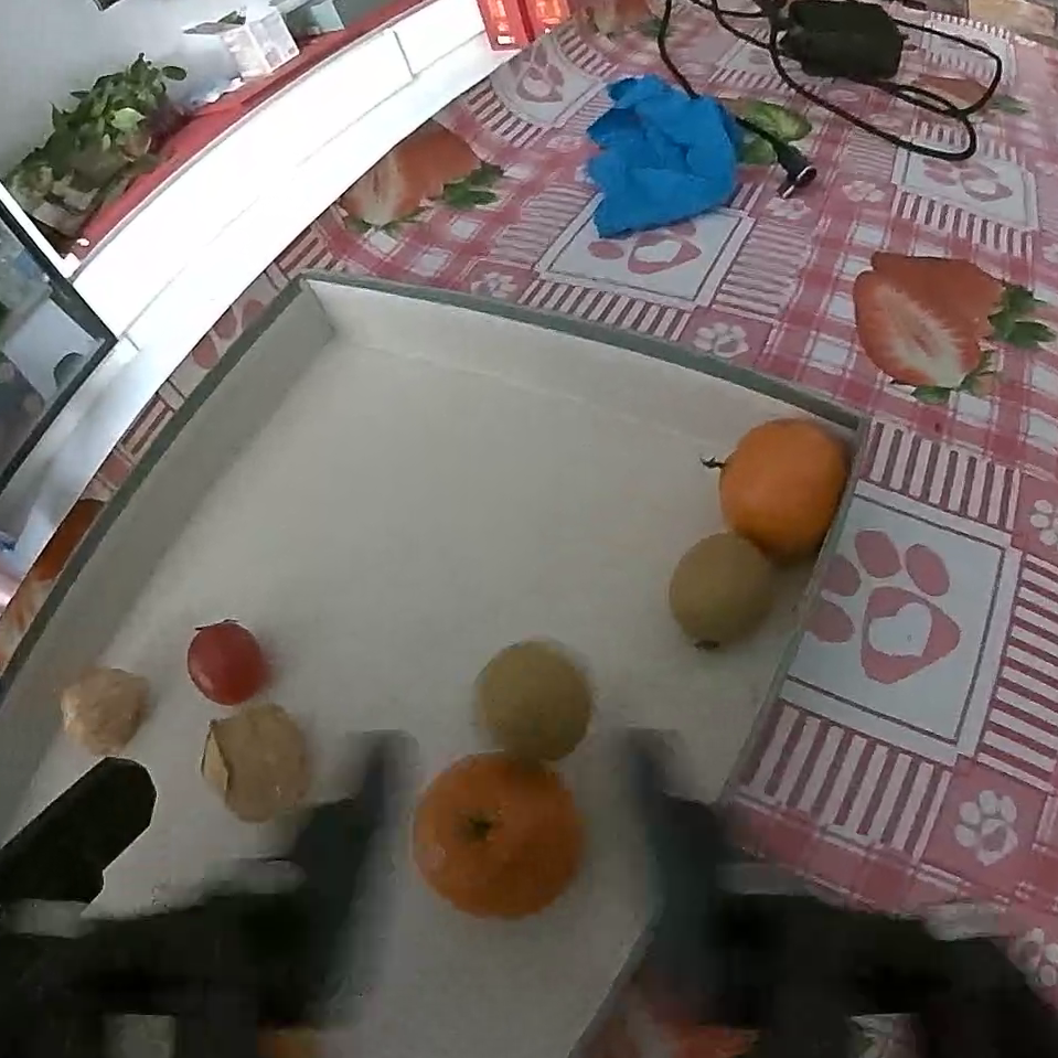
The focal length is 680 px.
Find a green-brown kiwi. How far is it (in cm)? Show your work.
Pixel: (536, 702)
Endpoints: (524, 760), (543, 641)
Apparent size = sqrt((543 - 524)^2 + (760 - 641)^2) = 121 px
True size: about 2.6 cm
Depth = focal length * true size / apparent size = 680 * 2.6 / 121 = 14.6 cm
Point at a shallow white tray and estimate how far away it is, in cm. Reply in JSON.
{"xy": [393, 305], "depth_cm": 22.3}
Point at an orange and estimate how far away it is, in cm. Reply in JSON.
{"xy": [498, 848], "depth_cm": 12.9}
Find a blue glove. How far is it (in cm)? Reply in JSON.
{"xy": [665, 149], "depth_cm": 26.8}
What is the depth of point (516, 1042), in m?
0.133
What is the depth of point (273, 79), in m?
1.268
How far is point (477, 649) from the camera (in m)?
0.183
